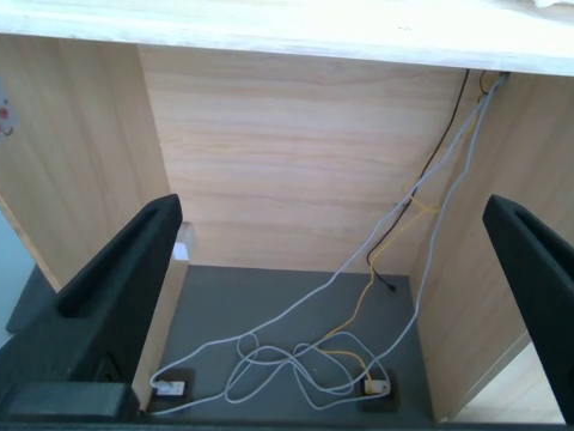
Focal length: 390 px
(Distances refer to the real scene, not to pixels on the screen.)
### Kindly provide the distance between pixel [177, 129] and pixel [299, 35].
0.748 metres

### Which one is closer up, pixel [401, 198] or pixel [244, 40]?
pixel [244, 40]

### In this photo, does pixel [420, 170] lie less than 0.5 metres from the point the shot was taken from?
no

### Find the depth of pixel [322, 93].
0.929 metres

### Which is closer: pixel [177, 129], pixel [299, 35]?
pixel [299, 35]

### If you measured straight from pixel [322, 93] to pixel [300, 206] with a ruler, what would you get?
0.358 metres

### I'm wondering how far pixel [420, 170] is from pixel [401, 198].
0.105 metres

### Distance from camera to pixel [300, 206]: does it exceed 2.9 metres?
no

